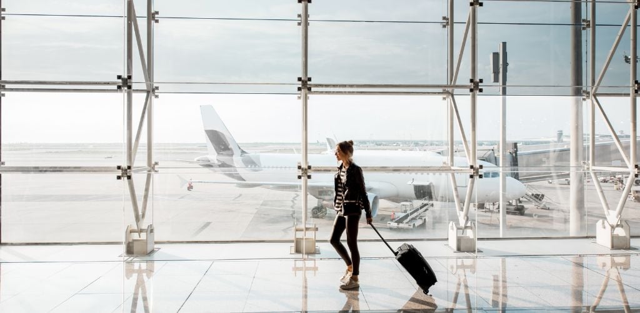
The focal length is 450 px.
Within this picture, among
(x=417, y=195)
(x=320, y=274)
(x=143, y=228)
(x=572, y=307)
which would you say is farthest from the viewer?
(x=417, y=195)

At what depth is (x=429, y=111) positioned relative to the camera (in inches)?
228

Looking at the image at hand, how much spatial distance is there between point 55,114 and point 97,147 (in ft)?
2.15

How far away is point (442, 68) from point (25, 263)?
5179 millimetres

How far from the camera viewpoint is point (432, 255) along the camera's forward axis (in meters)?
4.93

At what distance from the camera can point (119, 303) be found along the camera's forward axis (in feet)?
10.9

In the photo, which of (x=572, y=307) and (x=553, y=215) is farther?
(x=553, y=215)

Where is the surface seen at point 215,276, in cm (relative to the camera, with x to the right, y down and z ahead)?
(-95, 108, 408)

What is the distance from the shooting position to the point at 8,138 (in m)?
5.52

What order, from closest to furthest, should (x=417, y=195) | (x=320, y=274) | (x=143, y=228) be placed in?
(x=320, y=274)
(x=143, y=228)
(x=417, y=195)

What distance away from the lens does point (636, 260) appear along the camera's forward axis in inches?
187

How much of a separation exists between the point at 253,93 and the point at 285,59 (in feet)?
2.37

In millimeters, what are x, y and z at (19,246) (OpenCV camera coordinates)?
(-3501, 1053, 5258)

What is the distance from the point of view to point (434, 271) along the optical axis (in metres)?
4.25

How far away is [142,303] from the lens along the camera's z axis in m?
3.33

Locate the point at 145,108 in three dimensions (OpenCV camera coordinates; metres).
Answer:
(-1.97, -0.54, 5.10)

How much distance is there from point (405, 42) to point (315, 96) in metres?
1.37

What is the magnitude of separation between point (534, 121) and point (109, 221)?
633 cm

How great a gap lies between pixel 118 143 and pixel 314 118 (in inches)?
100

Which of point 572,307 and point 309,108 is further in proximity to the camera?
point 309,108

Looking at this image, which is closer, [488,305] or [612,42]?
[488,305]

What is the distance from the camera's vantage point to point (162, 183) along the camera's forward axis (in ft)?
19.2

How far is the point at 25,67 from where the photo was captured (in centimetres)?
557
